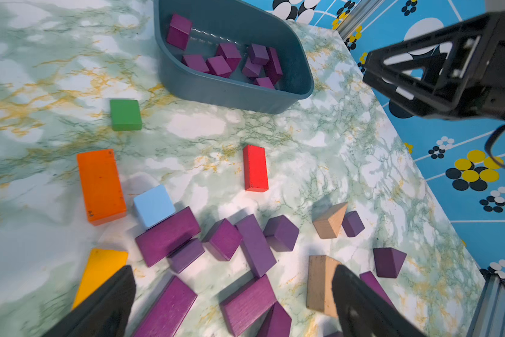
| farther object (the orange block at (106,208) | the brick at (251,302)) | The brick |
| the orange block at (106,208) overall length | 6.2 cm |
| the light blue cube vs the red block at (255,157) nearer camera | The light blue cube |
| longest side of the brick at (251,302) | 6.0 cm |
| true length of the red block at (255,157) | 6.3 cm |
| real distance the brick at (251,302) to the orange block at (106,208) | 17.1 cm |
